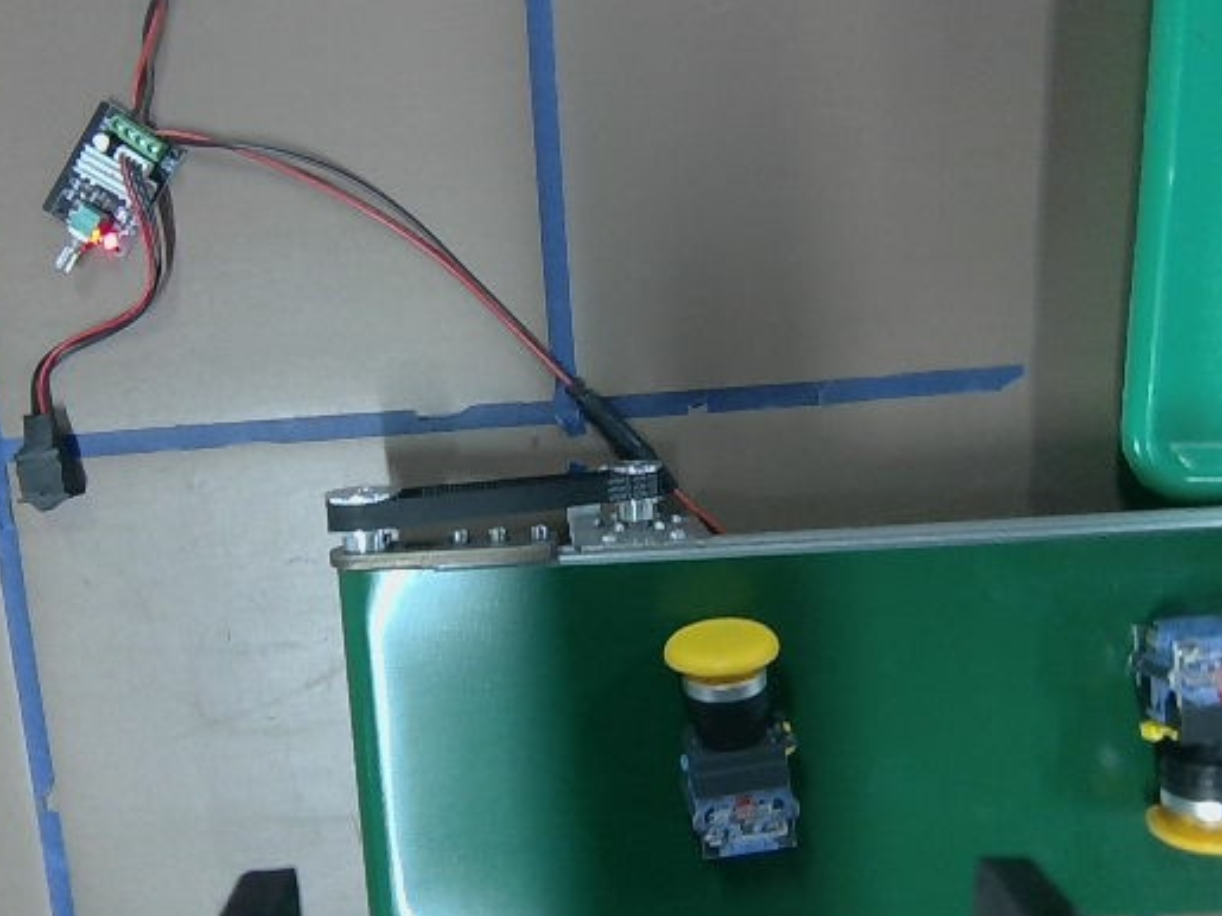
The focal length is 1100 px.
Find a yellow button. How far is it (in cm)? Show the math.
Position in the image: (729, 649)
Edges: (665, 650), (777, 650)
Apparent span = 777 - 665 = 112 px
True span ≈ 3.8 cm
Distance = focal length · true span / apparent span = 1100 · 3.8 / 112 = 37.3 cm
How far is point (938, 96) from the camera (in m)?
0.43
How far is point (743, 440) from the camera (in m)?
0.45
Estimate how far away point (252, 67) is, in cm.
42.9
